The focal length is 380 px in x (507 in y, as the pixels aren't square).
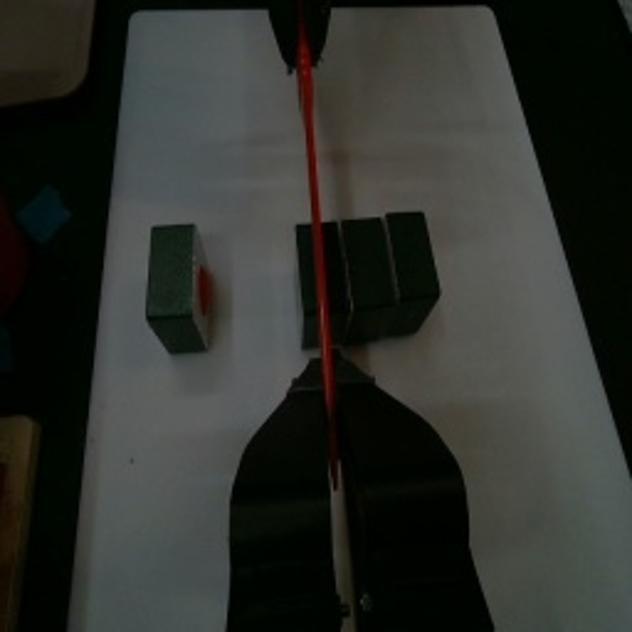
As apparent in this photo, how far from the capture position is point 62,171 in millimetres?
216

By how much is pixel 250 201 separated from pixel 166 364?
8.1 centimetres

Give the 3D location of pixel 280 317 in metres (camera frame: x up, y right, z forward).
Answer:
(0.002, -0.019, 0.197)

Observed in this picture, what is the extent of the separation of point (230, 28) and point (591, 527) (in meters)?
0.292

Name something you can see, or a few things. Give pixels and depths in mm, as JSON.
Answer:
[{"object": "sushi roll", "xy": [374, 272], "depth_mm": 164}]

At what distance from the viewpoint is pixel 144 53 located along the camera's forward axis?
0.239 metres

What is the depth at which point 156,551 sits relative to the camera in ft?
0.545

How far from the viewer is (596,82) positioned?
0.816 ft

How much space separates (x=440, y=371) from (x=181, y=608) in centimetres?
14.4

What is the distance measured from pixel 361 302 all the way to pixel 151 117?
0.529 ft

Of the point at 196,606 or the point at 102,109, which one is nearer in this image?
the point at 196,606

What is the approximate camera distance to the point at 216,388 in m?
0.186

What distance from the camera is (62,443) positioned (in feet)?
0.583

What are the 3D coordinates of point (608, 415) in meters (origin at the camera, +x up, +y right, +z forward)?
(-0.035, 0.147, 0.190)

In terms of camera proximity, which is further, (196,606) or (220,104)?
(220,104)

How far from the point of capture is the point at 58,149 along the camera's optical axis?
0.220 m

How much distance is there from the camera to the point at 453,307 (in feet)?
0.663
